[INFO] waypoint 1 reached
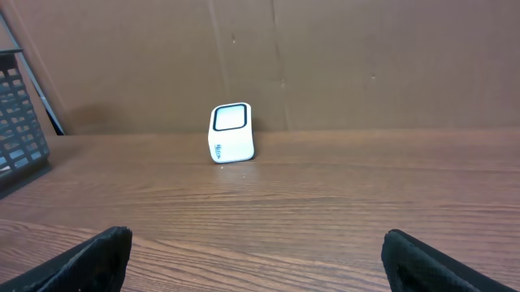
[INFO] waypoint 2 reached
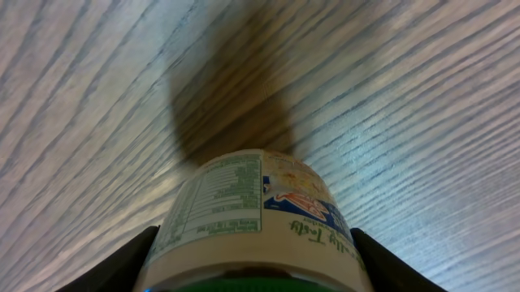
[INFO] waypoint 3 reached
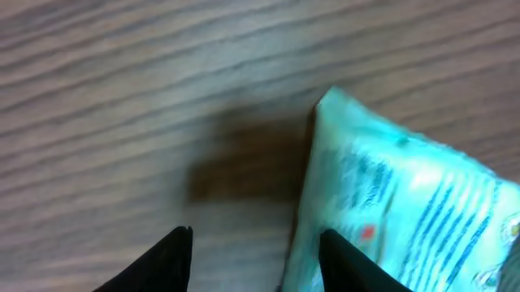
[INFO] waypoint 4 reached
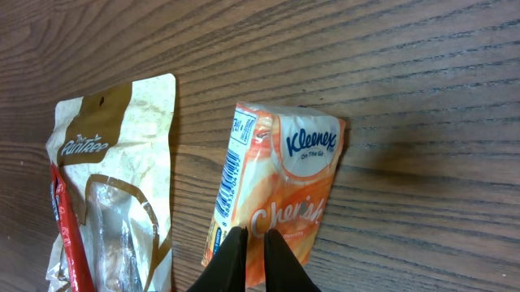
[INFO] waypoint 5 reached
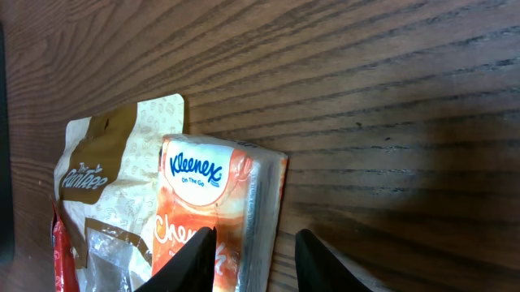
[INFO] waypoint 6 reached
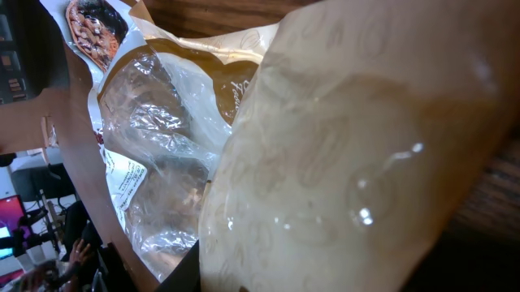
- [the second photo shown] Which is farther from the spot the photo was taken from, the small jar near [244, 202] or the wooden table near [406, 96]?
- the wooden table
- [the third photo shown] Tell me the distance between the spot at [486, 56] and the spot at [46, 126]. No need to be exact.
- 0.19 m
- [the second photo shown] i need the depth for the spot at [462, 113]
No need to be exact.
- 0.12 m
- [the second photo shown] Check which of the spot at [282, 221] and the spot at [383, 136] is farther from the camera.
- the spot at [383, 136]
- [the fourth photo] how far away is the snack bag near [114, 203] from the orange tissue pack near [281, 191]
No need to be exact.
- 0.13 m
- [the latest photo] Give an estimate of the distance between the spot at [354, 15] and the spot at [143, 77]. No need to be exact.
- 0.09 m
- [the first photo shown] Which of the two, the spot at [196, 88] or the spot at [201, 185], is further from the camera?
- the spot at [196, 88]
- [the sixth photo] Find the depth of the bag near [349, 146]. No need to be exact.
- 0.05 m
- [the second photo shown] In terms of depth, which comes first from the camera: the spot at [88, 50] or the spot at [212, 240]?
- the spot at [212, 240]
